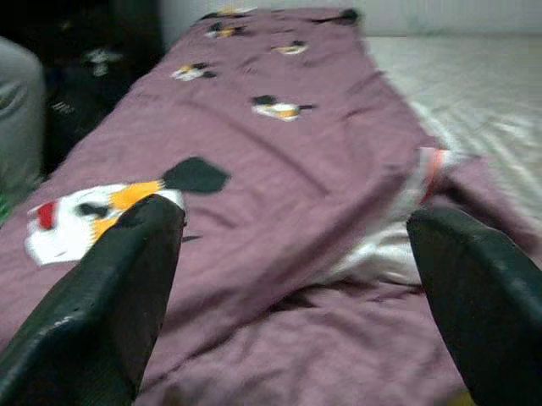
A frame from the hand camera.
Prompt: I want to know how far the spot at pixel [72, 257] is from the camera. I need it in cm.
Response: ~36.7 centimeters

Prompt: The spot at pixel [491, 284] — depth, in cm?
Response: ~6.5 centimeters

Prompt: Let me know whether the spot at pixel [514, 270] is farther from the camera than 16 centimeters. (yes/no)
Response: no

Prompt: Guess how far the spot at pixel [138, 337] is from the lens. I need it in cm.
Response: ~7.0 centimeters

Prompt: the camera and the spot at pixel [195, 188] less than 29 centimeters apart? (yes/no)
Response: no

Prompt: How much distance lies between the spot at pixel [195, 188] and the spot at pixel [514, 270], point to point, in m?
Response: ~0.428 meters

